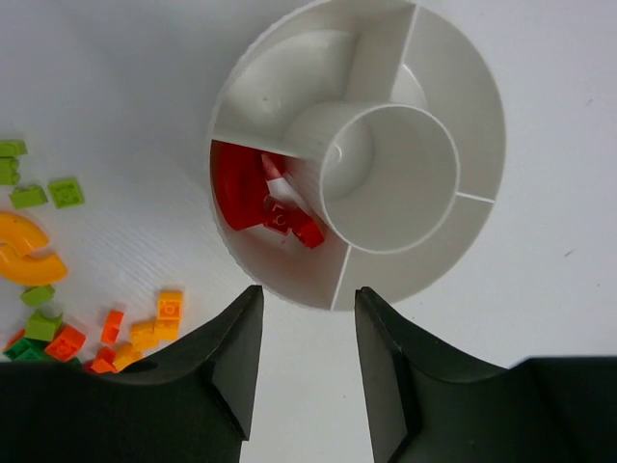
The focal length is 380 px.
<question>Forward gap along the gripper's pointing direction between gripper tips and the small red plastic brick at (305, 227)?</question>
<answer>Roughly 2.5 inches</answer>
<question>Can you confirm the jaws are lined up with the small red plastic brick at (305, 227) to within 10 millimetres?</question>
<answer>Nope</answer>
